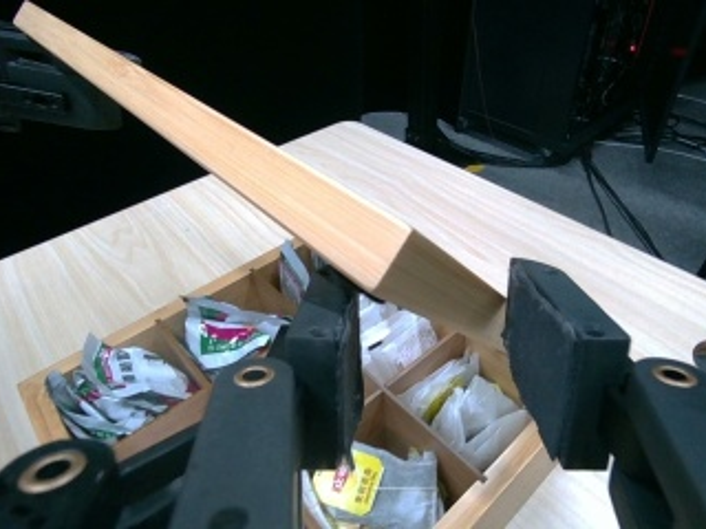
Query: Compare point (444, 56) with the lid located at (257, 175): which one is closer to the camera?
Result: lid located at (257, 175)
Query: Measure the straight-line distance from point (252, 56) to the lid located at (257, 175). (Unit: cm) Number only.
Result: 110.2
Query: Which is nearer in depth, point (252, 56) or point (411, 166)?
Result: point (411, 166)
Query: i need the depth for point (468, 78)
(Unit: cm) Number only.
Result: 171.9
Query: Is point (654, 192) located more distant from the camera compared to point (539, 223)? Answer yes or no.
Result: yes
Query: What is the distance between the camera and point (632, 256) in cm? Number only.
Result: 43.6
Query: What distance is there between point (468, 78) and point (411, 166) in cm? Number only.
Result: 131.0
